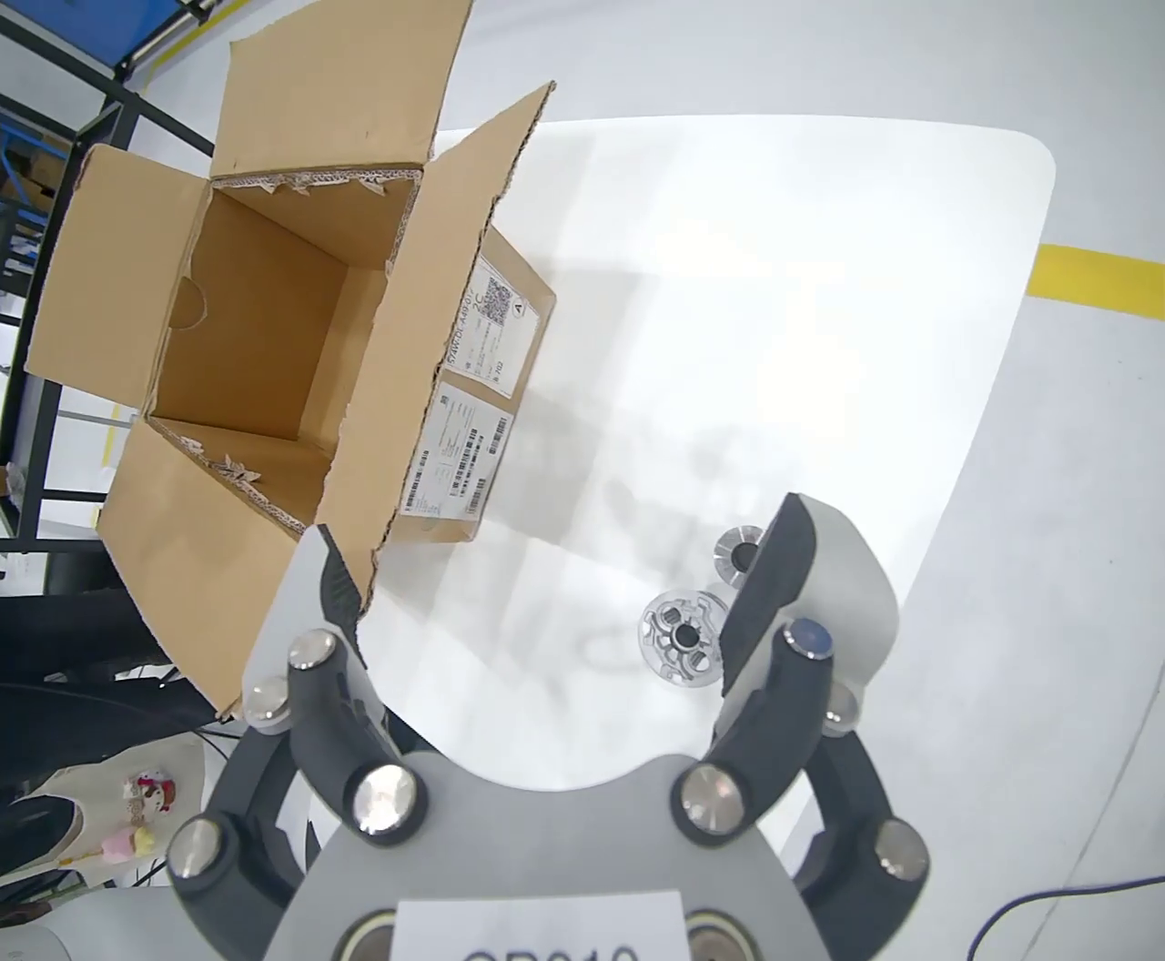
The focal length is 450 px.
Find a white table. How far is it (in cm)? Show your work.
Position in the image: (774, 273)
Opposite edges: (529, 380), (941, 517)
Span in the image = √((941 - 529)² + (517 - 380)²) = 434 px
True span ≈ 31.5 cm
Depth = focal length × true span / span in the image = 450 × 31.5 / 434 = 32.7 cm
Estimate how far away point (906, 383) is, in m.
0.27
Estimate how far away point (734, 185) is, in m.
0.33
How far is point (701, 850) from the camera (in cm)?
5.6
